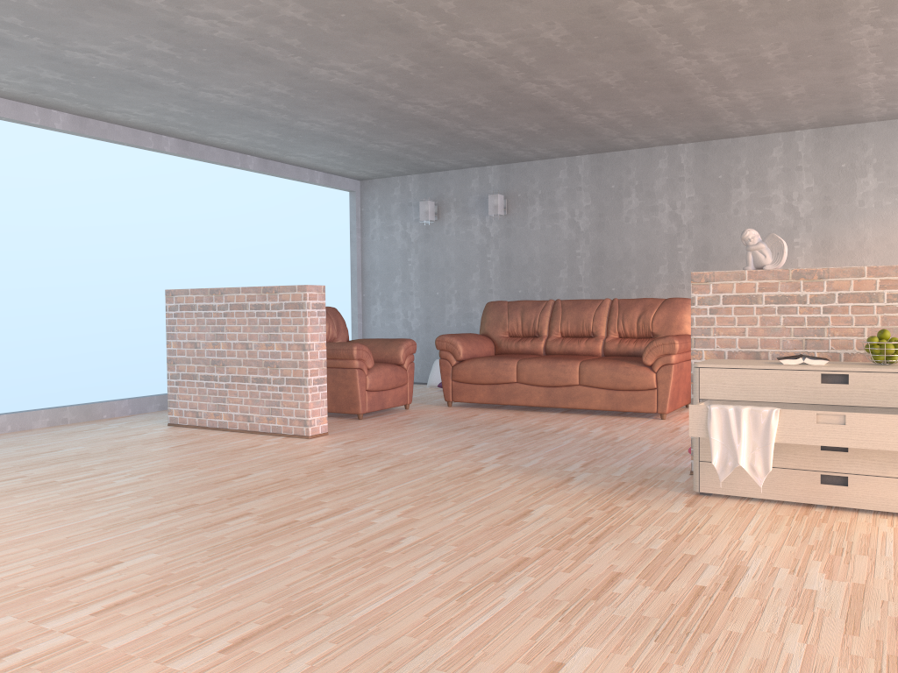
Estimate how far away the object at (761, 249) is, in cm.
393.4
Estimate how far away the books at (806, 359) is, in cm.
351.8
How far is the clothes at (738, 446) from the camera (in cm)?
330.0
